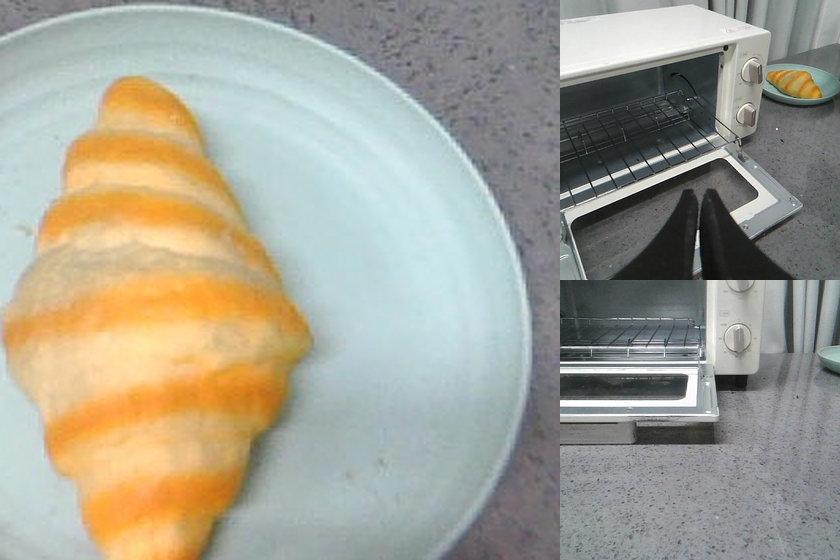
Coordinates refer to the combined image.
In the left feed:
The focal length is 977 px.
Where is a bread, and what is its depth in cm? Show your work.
Position in the image: (148, 335)
Opposite edges: (28, 396), (276, 267)
Size in pixels = sqrt((276 - 28)**2 + (396 - 267)**2) = 280 px
Real size ~ 7.7 cm
Depth = focal length * real size / size in pixels = 977 * 7.7 / 280 = 26.9 cm
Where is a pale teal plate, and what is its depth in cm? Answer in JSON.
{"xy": [416, 327], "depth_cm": 30.6}
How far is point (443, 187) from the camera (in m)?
0.312
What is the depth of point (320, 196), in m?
0.321
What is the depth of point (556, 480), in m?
0.301
